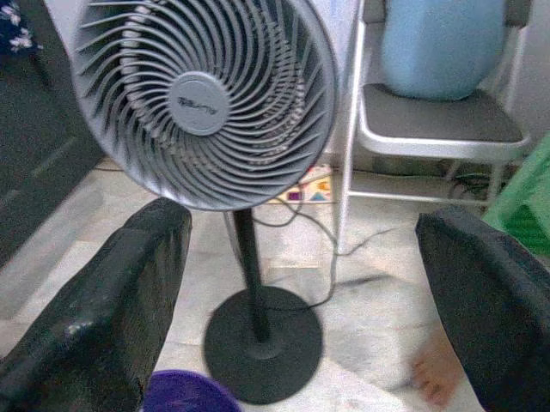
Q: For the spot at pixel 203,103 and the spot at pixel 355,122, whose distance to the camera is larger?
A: the spot at pixel 355,122
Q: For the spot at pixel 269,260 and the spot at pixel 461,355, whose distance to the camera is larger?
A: the spot at pixel 269,260
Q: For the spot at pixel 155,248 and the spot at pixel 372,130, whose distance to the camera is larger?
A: the spot at pixel 372,130
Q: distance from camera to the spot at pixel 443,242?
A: 8.9 cm
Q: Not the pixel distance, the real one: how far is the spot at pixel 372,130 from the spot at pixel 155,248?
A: 80.3 cm
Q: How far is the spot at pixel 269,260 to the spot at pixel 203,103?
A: 72.8 cm
